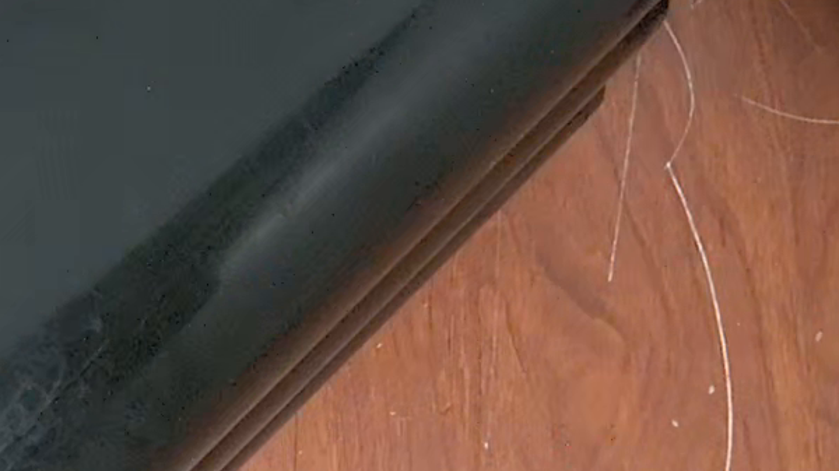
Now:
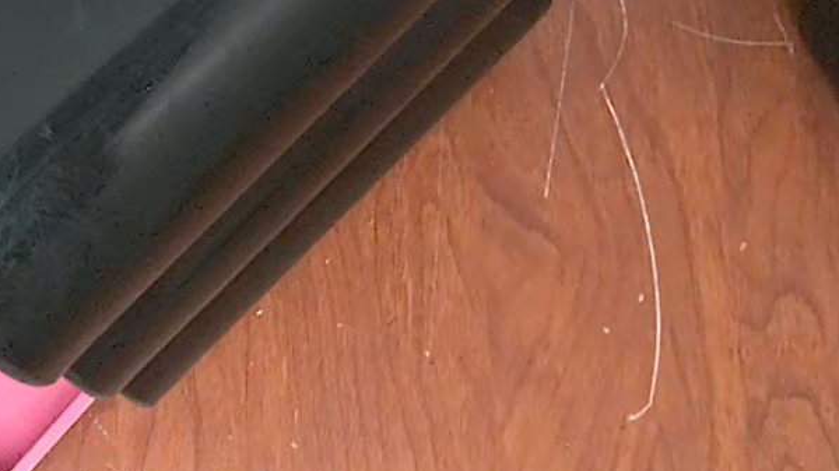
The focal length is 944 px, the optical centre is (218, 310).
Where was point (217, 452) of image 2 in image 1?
out of view
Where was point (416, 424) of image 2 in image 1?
out of view
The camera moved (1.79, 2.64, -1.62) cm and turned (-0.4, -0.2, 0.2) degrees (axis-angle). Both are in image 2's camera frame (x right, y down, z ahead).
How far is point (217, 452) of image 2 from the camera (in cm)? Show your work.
Match in image 1: out of view, so can't triangulate
Estimated depth ≈ 34.8 cm
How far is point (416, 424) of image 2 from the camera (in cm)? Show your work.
Match in image 1: out of view, so can't triangulate
Estimated depth ≈ 33.9 cm
